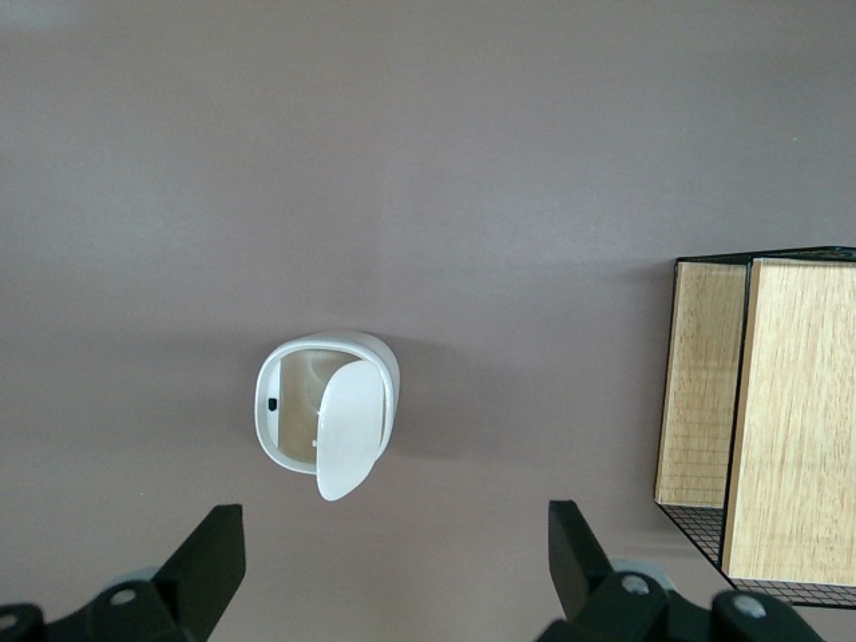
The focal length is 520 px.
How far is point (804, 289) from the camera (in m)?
0.44
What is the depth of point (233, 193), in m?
0.62
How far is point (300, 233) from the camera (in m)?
0.62
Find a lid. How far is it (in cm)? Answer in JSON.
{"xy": [352, 401], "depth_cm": 48.0}
